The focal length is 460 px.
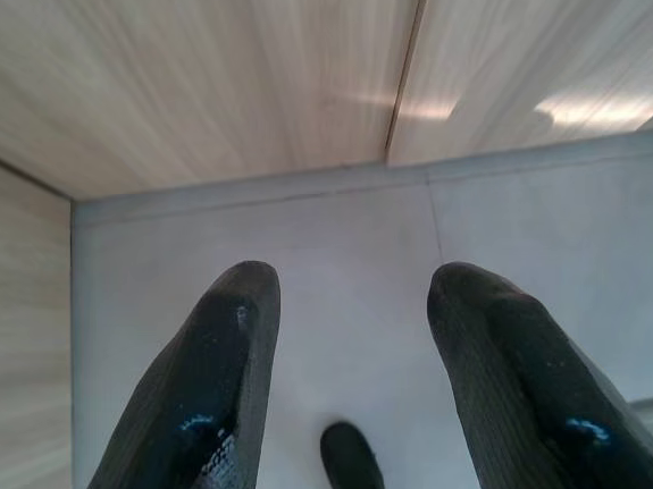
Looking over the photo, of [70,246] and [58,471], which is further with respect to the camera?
[70,246]

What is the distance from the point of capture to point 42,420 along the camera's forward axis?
58.5 centimetres

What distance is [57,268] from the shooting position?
648 millimetres

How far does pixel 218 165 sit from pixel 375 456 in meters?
0.476

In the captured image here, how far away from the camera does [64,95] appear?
45.9 centimetres

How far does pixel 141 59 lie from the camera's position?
42.4 centimetres

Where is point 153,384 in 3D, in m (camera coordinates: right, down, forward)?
(-0.023, 0.019, 0.061)

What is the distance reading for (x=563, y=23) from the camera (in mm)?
436

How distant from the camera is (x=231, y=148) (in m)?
0.625

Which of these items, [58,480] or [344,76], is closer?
[344,76]

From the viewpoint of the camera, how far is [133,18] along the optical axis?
0.375 meters

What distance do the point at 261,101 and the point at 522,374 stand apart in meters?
0.501

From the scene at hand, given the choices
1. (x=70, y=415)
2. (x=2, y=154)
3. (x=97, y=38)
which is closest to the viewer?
(x=97, y=38)

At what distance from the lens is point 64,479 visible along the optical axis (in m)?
0.616

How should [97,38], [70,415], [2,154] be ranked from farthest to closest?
[70,415] → [2,154] → [97,38]

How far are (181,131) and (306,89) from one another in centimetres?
16.5

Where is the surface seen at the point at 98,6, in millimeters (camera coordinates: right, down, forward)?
(-176, -184, 357)

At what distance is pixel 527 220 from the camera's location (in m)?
0.725

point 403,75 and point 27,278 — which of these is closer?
point 403,75

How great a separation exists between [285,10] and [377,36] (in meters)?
0.095

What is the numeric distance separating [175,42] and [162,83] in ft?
0.211

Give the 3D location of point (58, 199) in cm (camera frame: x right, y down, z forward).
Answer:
(-38.9, -6.6, 67.0)

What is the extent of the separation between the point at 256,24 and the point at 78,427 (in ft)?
1.986
